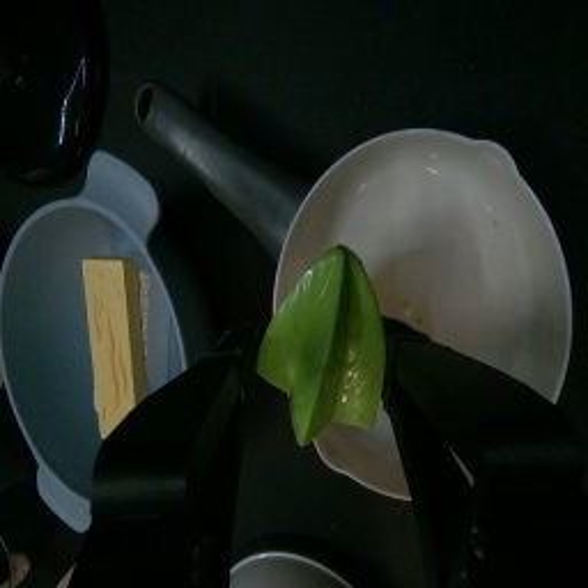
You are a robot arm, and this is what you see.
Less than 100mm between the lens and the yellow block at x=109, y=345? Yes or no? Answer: No
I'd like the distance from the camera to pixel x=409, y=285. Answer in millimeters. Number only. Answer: 170
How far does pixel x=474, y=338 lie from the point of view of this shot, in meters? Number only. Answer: 0.163
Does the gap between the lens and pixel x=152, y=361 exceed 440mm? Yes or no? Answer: No
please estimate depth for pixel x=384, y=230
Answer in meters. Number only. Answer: 0.170
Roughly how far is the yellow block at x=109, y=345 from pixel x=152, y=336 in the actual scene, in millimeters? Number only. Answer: 23
